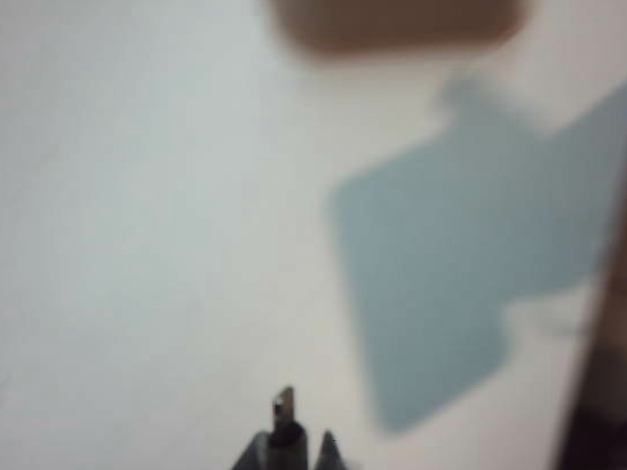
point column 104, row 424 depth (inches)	10.9
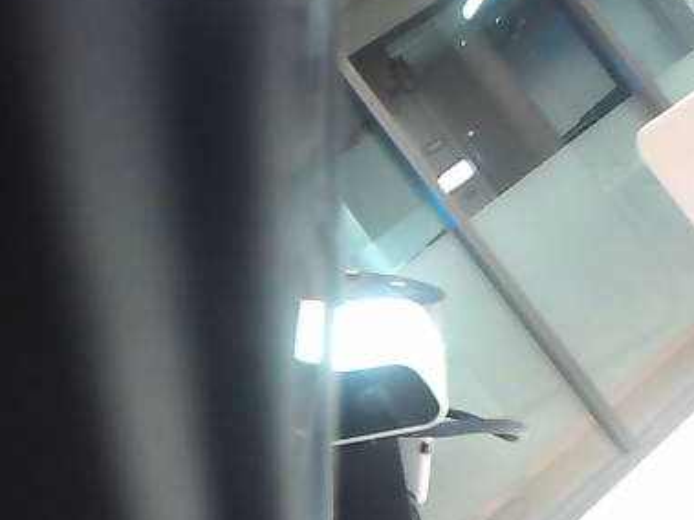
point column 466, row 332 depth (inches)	127.4
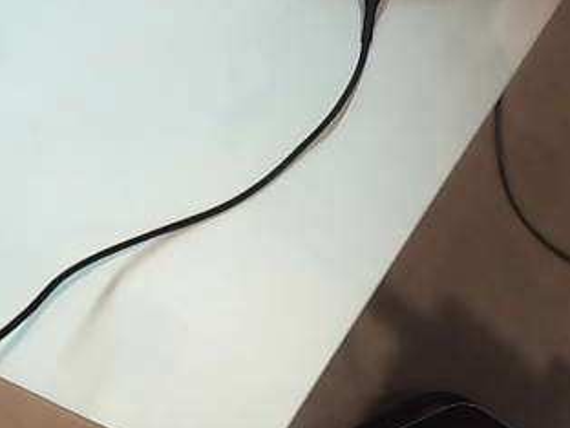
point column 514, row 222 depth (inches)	51.0
